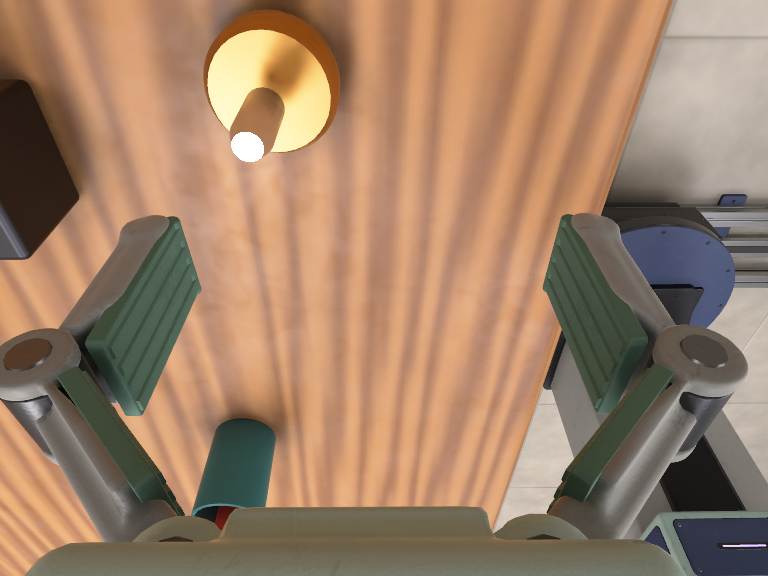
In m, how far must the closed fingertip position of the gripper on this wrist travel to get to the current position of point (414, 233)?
0.228

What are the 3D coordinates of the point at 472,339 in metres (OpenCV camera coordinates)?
(0.076, 0.044, 0.434)

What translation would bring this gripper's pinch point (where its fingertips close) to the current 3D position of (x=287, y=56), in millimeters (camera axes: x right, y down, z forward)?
(-45, -106, 117)

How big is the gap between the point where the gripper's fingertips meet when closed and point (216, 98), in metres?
0.180

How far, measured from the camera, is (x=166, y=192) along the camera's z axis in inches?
13.24

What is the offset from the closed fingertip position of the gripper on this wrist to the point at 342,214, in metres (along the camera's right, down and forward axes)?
(-0.025, -0.041, 0.213)

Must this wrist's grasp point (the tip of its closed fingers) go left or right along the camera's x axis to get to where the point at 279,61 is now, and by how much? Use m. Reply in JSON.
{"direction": "left", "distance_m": 0.049}

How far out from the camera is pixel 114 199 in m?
0.339

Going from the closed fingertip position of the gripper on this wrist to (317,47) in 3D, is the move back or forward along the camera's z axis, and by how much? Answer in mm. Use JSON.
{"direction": "forward", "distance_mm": 119}

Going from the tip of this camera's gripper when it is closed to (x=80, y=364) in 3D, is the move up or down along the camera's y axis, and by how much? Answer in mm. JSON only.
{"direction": "down", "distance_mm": 24}

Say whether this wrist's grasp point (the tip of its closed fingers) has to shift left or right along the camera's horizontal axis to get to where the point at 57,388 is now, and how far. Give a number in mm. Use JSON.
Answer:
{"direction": "left", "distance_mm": 54}

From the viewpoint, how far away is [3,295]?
39.4 cm

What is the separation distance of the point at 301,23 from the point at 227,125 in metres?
0.066

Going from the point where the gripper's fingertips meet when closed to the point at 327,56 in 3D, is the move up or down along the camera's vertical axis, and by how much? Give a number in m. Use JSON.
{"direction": "up", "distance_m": 0.109}

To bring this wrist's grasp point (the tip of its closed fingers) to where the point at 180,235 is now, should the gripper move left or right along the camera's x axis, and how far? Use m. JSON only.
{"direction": "left", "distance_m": 0.048}

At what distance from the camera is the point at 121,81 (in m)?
0.289

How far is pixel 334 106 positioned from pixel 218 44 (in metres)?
0.064

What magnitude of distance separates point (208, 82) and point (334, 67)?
66 millimetres

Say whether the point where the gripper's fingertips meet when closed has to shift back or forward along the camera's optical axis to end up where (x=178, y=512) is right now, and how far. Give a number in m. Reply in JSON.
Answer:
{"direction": "back", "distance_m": 0.052}

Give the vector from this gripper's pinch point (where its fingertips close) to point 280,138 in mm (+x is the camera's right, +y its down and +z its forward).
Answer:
(-54, -74, 146)
